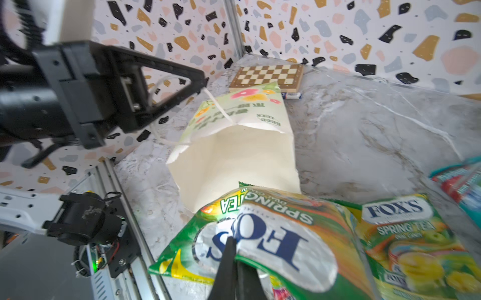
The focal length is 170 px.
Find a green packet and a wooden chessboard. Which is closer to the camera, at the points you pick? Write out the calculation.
Green packet: pixel (293, 231), depth: about 8.0 cm
Wooden chessboard: pixel (286, 74), depth: about 56.1 cm
Comparison: 8.0 < 56.1
Closer to the camera: green packet
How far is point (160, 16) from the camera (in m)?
0.57
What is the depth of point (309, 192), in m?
0.36
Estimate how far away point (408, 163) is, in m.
0.34
